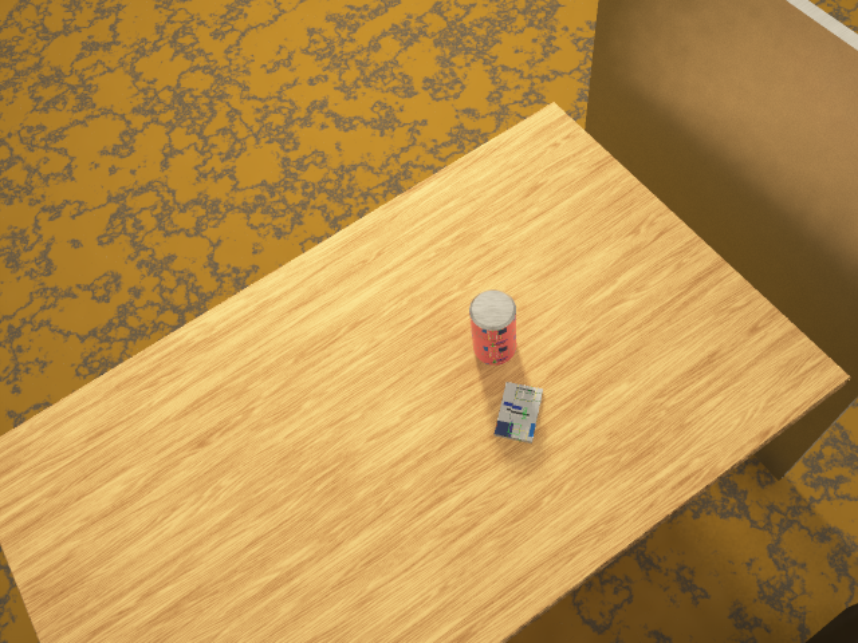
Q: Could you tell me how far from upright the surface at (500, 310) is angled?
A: 90 deg
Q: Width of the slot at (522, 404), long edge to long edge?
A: 3 cm
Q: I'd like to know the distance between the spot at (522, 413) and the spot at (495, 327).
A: 15 cm
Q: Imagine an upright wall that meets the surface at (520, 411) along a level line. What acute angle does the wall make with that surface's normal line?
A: 0 deg
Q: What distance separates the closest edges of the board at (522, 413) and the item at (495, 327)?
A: 3 cm
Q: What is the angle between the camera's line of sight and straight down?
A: 29 deg
